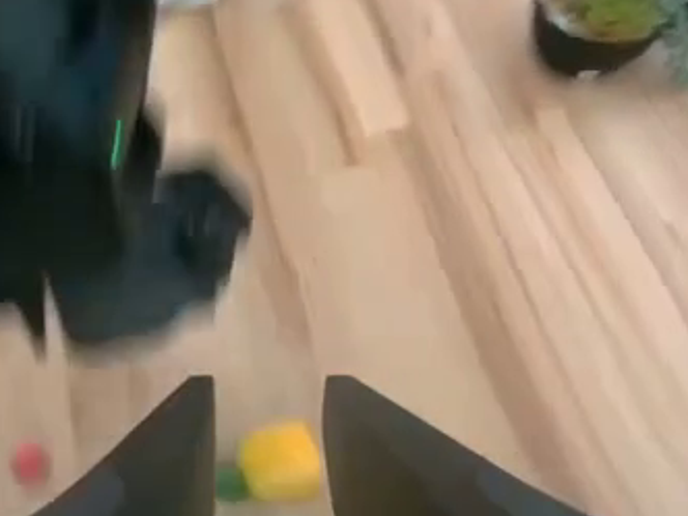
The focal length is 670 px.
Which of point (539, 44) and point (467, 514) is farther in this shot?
point (539, 44)

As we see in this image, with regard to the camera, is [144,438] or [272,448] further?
[272,448]

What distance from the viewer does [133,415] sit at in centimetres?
46.7

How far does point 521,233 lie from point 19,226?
1.423ft

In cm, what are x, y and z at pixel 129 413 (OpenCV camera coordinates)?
(-15.6, 11.4, 46.7)

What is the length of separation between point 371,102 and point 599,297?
0.239 m

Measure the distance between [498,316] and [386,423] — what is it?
17.41 inches

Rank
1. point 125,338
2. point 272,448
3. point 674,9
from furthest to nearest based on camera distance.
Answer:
point 674,9
point 272,448
point 125,338

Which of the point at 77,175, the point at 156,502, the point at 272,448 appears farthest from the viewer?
the point at 272,448

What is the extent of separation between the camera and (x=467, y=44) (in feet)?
2.064

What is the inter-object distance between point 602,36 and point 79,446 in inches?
19.41

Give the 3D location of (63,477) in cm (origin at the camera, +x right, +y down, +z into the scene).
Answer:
(-19.8, 15.7, 44.4)

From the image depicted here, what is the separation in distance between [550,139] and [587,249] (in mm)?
100

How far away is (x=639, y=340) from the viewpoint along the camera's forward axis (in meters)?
0.514

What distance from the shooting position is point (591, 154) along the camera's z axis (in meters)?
0.582

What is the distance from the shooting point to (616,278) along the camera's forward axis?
535mm

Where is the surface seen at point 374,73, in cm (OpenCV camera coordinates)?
(2.3, -16.2, 61.3)

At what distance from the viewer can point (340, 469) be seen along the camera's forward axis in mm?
95

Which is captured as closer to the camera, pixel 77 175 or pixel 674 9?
pixel 77 175

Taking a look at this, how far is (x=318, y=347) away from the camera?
1.635 feet

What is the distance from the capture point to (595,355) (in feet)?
1.663

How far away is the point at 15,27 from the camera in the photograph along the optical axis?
6.50 inches

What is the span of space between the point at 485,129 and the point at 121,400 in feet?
1.204
